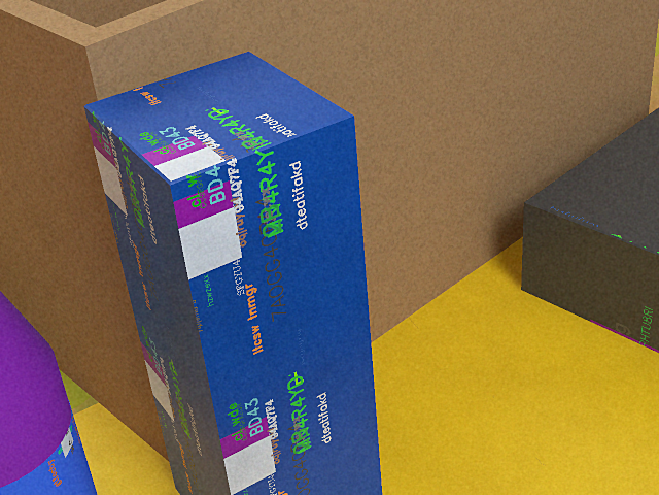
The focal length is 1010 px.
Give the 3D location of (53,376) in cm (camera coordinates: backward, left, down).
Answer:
(-34.1, 9.3, 4.4)

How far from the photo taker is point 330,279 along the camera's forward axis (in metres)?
0.371

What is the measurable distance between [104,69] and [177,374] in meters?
0.120

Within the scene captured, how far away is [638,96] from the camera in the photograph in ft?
2.192

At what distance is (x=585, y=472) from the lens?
1.537 feet

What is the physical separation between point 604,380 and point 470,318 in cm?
8.4

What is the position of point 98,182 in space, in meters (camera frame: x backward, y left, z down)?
(-0.408, 0.093, -0.026)

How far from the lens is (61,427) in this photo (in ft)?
1.138

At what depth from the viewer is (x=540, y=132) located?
0.599 metres

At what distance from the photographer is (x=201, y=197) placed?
323 mm

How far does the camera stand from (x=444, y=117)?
1.734 feet

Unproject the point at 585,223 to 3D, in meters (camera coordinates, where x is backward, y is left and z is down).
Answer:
(-0.528, -0.133, -0.013)

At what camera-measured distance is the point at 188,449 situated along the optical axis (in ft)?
1.396

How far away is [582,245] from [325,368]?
0.202 metres

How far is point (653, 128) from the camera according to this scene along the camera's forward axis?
60.5cm

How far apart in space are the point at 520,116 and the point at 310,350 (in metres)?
0.254
